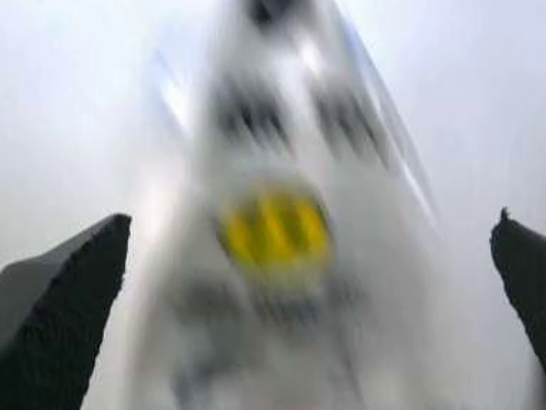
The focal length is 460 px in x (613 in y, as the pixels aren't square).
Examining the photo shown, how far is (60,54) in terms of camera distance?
1.217 feet

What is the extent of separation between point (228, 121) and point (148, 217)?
9.9 cm

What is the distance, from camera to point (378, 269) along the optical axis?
1.560 feet

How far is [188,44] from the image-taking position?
41.1cm

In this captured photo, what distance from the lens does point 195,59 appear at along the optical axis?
416 millimetres

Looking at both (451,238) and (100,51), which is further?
(451,238)

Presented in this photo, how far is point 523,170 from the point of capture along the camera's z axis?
62.2 cm

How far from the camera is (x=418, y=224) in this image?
0.561m

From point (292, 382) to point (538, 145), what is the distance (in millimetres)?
415

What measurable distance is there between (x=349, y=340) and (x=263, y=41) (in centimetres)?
24.3

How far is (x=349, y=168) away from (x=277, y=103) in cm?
8.2

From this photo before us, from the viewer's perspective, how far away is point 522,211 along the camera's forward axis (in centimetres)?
63.9

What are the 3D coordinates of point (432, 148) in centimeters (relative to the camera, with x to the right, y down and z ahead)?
(19.0, -4.9, 54.8)

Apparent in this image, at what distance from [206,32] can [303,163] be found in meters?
0.127

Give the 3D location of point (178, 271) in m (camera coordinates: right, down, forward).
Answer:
(-0.088, 0.047, 0.435)

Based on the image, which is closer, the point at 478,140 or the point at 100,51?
the point at 100,51

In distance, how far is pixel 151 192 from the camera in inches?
16.51

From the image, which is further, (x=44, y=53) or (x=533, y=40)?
(x=533, y=40)

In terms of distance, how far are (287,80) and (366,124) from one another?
81mm

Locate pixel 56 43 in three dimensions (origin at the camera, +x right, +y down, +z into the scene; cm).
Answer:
(-17.1, -9.5, 36.8)

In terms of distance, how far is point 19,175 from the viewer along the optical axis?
14.71 inches
